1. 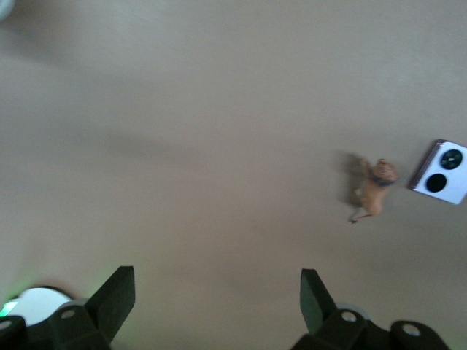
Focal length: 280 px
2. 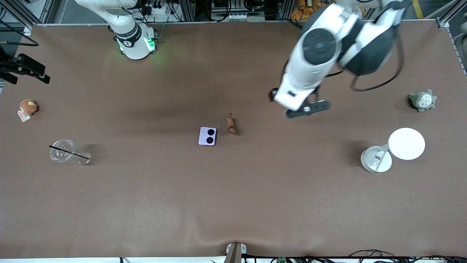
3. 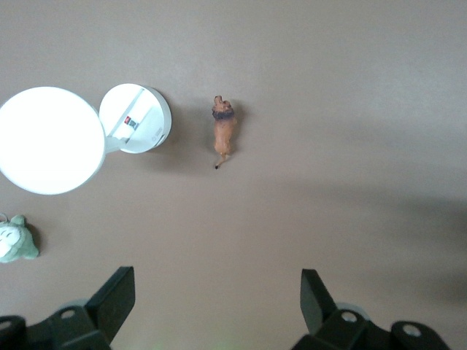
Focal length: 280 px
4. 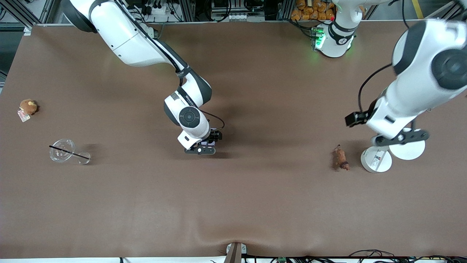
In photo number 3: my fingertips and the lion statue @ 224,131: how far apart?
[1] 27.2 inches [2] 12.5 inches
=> [2]
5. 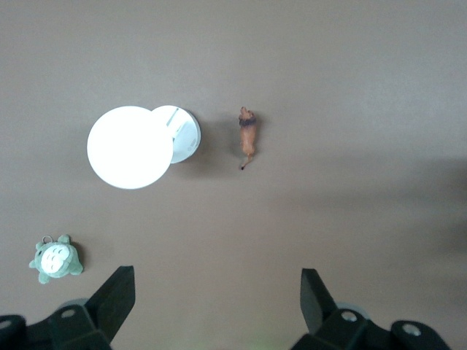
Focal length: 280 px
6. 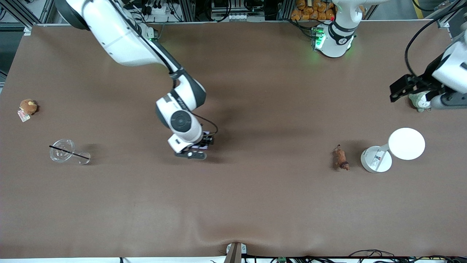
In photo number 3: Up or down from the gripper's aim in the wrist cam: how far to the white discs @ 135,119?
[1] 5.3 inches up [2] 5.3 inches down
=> [1]
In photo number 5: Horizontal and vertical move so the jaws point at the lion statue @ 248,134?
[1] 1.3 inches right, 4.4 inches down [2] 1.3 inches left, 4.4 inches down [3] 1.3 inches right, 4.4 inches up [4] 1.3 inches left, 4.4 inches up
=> [3]
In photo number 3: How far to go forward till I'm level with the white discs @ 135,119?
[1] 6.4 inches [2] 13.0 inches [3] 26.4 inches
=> [2]
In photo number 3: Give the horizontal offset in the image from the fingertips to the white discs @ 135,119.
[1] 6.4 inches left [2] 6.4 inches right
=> [1]
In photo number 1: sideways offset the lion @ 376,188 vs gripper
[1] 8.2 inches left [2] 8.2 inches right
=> [2]
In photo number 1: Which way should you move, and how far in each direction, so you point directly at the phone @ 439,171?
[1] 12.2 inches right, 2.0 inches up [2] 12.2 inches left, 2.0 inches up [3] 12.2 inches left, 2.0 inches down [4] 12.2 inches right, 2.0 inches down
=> [1]
